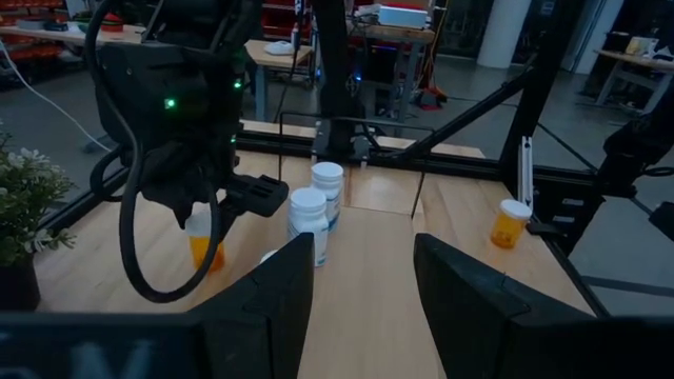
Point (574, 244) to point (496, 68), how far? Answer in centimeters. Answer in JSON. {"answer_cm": 570.1}
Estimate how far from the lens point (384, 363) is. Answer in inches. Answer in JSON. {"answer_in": 12.1}
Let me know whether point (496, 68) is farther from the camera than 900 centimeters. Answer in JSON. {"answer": false}
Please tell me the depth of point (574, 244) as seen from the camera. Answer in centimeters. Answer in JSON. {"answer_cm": 78.7}
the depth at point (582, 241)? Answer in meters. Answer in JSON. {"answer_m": 2.104}
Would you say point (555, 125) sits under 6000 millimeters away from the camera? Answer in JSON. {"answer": true}
